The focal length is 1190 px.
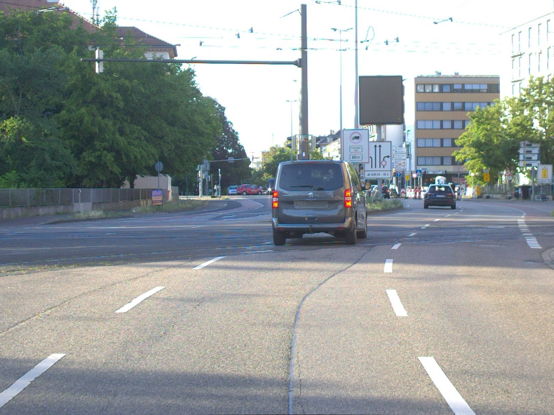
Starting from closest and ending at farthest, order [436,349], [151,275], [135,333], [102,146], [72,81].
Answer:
[436,349] → [135,333] → [151,275] → [72,81] → [102,146]

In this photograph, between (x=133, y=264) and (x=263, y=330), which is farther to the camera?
(x=133, y=264)

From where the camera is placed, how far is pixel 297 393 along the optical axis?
8.29 meters

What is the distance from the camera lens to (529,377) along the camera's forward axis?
8.98 m

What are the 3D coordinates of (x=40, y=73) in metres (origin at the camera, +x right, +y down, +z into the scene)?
(-12.04, -6.80, 60.47)

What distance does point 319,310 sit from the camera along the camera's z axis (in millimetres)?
13246

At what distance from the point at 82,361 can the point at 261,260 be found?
10989 millimetres

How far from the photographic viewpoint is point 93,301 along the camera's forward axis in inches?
544

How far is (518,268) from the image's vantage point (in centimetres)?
1924

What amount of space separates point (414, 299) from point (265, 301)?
1.82m

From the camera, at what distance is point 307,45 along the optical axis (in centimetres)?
4402

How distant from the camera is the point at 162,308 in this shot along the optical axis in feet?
43.5

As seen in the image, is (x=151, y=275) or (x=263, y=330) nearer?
(x=263, y=330)

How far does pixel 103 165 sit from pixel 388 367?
201 ft

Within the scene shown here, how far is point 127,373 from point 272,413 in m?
1.73

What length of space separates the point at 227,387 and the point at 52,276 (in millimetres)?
8956

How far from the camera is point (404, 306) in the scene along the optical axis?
531 inches

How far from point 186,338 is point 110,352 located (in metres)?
1.11

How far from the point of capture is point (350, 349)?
10.3 m

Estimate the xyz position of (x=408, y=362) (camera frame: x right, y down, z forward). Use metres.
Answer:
(1.06, 1.25, 9.56)

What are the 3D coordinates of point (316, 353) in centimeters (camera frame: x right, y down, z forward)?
(33, 122, 999)

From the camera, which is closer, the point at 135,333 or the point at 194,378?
the point at 194,378

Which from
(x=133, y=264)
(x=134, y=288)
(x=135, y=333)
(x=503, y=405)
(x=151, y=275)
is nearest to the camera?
(x=503, y=405)
